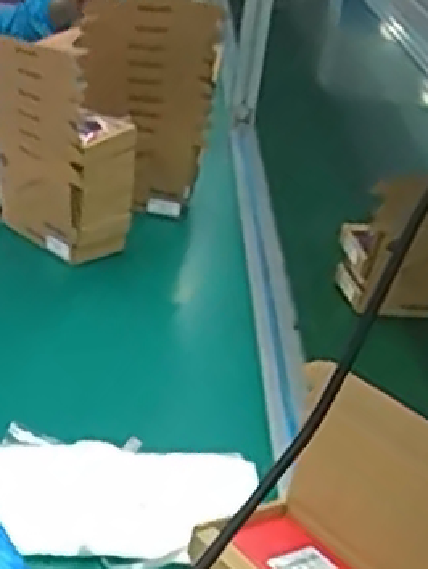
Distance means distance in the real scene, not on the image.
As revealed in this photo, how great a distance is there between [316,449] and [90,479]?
0.664 ft

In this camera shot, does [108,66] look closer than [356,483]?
No

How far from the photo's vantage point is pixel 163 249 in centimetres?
128.2

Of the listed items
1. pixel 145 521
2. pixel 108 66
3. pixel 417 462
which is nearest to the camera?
pixel 417 462

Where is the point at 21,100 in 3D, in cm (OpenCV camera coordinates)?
(-20.3, -19.5, 106.1)

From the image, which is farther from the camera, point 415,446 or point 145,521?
point 145,521

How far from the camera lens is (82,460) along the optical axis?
79.1cm

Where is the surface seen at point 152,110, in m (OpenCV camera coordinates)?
(-0.073, -0.204, 1.186)

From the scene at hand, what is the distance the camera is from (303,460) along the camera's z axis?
68.6cm

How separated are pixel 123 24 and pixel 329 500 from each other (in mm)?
687

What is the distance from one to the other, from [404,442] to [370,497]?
4.8 cm

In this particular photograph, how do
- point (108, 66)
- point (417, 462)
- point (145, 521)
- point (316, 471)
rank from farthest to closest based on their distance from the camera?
1. point (108, 66)
2. point (145, 521)
3. point (316, 471)
4. point (417, 462)

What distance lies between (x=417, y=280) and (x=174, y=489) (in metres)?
0.474

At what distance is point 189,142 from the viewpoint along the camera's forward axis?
3.934 feet

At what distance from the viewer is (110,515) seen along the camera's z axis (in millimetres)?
781

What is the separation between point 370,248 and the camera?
1.109 m

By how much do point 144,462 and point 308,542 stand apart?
6.88 inches

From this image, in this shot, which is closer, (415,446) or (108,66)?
(415,446)

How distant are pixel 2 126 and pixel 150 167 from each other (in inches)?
7.81

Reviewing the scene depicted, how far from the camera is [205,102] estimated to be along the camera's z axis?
117.4cm

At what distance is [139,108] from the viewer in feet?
3.914

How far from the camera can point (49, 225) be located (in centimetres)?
112.4

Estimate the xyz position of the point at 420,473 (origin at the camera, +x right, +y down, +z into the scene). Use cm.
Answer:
(11.9, 10.9, 60.6)
